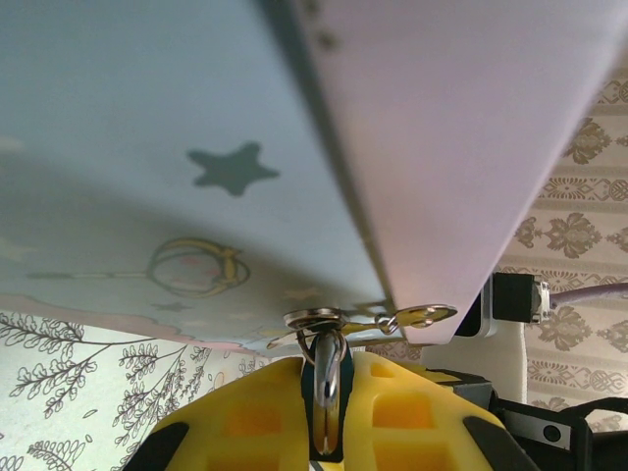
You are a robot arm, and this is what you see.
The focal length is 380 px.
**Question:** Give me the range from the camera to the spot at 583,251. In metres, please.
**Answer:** It's 0.565 metres away.

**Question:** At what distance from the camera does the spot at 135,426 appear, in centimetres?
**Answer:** Approximately 13.7 centimetres.

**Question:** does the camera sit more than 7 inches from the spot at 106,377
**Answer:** no

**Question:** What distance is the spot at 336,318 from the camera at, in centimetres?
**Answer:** Its depth is about 7.8 centimetres.

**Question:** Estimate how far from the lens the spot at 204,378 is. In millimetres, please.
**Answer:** Depth: 178 millimetres.

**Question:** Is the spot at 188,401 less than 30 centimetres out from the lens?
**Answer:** yes

